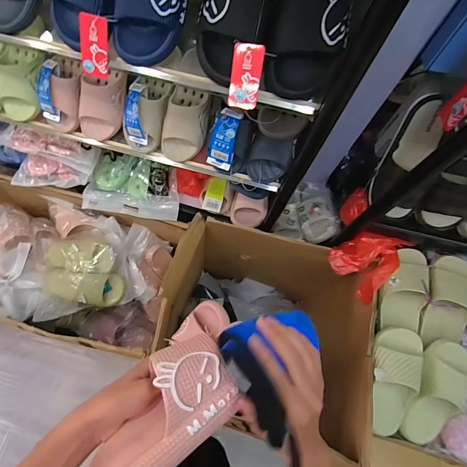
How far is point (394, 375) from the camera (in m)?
0.66
